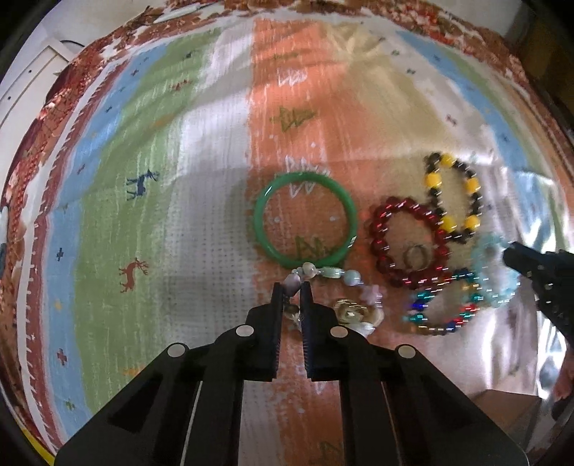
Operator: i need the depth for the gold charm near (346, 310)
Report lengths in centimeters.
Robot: 12.9 centimeters
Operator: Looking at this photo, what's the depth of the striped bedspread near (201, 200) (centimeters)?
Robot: 15.5 centimeters
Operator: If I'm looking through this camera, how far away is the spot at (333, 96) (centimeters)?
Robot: 19.3 centimeters
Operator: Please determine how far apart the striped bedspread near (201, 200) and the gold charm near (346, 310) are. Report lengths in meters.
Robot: 0.128 meters
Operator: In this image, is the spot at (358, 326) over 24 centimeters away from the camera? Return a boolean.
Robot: false
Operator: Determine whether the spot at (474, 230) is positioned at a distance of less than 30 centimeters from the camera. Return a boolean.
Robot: true
